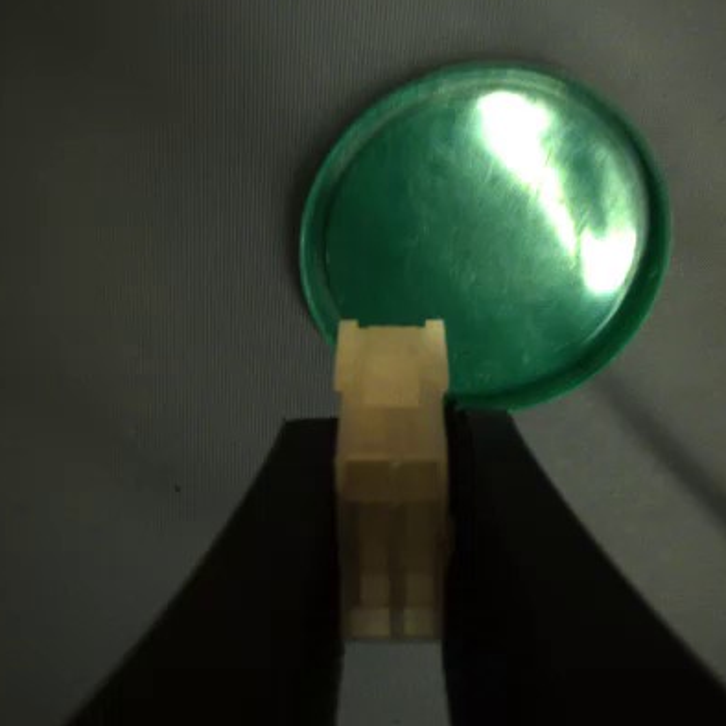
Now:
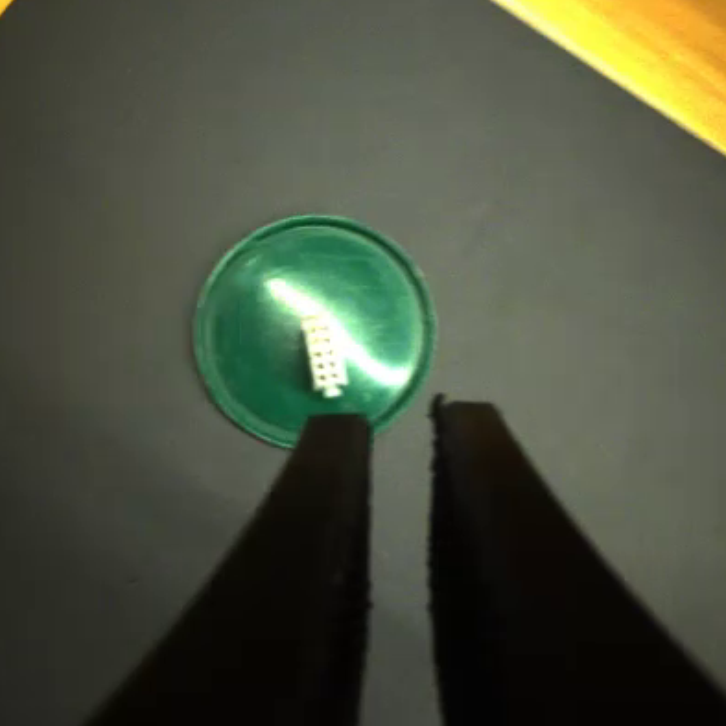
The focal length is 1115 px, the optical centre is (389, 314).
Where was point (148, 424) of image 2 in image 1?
[212, 356]
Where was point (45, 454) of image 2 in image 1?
[95, 377]
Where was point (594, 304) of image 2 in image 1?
out of view
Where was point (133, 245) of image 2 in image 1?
[202, 151]
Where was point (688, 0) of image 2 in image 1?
out of view
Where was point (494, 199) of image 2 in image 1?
[661, 118]
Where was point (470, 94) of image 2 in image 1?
out of view
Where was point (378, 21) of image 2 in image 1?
out of view
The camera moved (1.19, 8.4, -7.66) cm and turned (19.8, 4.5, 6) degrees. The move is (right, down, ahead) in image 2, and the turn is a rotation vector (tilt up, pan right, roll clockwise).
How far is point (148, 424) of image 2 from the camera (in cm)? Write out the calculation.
In image 1: (212, 356)
Lens distortion: small
Without the rotation = (212, 356) rotated by (-19.8, -4.5, -6) degrees = (129, 793)
Parallax in y = 793 − 424 = 369 px
Pixels from centre = 793 − 314 = 479 px
Depth = (focal length × move down − pixels from centre × move ahead) / parallax = (1115 × 8.4 − 479 × (-7.66)) / 369 = (9366 − (-3669.14)) / 369 = 13035.14 / 369 = 35.3 cm
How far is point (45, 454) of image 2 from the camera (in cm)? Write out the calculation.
In image 1: (95, 377)
Lens distortion: small
Without the rotation = (95, 377) rotated by (-19.8, -4.5, -6) degrees = (-2, 835)
Parallax in y = 835 − 454 = 381 px
Pixels from centre = 835 − 314 = 521 px
Depth = (focal length × move down − pixels from centre × move ahead) / parallax = (1115 × 8.4 − 521 × (-7.66)) / 381 = (9366 − (-3990.86)) / 381 = 13356.86 / 381 = 35.1 cm
